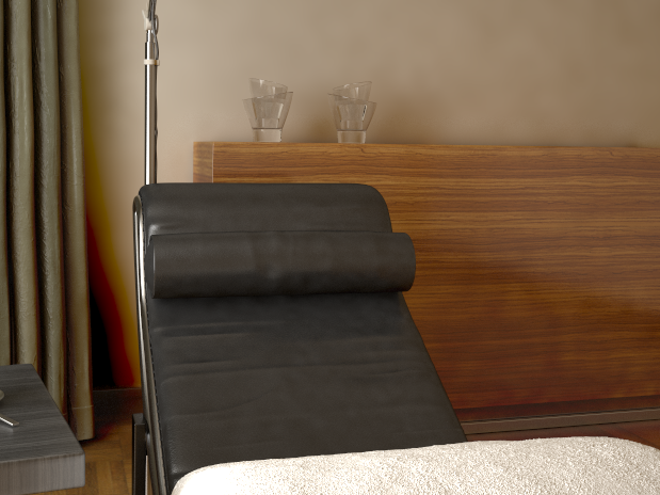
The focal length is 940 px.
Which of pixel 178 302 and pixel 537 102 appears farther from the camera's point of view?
pixel 537 102

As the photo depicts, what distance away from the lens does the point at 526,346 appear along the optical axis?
2.98m

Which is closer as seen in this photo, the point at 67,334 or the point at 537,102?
the point at 67,334

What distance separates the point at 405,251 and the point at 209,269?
424 mm

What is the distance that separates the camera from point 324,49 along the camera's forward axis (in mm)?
3149

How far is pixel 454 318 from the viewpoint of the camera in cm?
290

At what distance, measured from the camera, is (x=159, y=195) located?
2080 mm

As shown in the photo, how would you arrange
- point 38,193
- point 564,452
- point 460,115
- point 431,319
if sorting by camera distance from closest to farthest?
1. point 564,452
2. point 38,193
3. point 431,319
4. point 460,115

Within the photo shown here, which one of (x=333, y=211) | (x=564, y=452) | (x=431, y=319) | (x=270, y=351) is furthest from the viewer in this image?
(x=431, y=319)

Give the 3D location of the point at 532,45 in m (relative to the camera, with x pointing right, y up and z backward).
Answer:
(0.73, 0.73, -3.35)

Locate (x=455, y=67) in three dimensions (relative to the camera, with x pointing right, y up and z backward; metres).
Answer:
(0.44, 0.63, -3.28)

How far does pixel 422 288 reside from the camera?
286 centimetres

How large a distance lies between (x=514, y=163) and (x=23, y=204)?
4.76 feet

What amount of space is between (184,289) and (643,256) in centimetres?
174

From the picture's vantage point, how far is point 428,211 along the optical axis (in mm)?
2838

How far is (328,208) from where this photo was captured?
215 cm

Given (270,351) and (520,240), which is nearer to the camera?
(270,351)

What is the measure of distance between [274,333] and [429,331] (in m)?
1.03

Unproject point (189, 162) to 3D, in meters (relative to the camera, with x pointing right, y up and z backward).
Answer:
(-0.46, 0.28, -3.07)

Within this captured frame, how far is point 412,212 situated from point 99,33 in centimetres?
114

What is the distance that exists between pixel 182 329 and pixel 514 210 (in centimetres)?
136

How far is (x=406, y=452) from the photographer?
1.22 metres

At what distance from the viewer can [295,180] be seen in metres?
2.72
